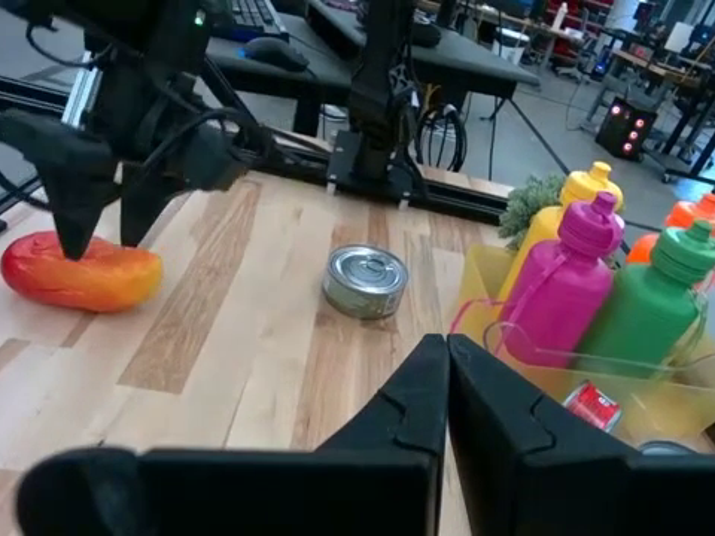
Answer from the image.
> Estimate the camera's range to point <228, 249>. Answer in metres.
It's roughly 0.538 metres from the lens.
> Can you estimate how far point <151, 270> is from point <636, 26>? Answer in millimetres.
roughly 5813 millimetres
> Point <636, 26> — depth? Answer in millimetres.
It's 4716 millimetres away.
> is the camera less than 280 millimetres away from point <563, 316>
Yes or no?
no
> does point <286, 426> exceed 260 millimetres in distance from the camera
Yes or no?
yes
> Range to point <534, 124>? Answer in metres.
4.635 metres or so.
